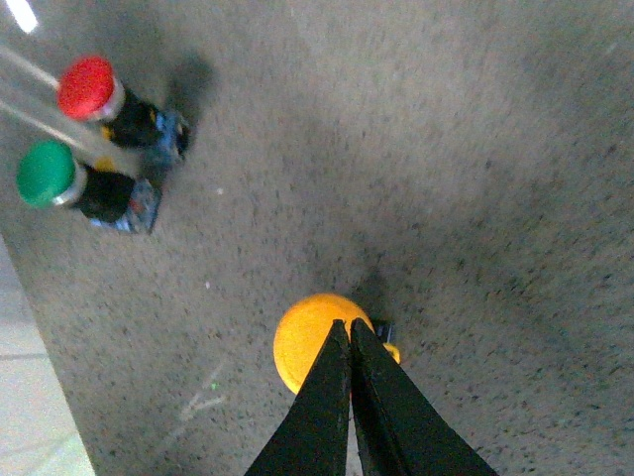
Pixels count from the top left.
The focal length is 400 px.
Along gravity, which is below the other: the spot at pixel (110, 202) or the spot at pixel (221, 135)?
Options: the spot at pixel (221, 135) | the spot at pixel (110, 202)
the spot at pixel (221, 135)
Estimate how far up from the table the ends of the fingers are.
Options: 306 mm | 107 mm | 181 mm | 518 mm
107 mm
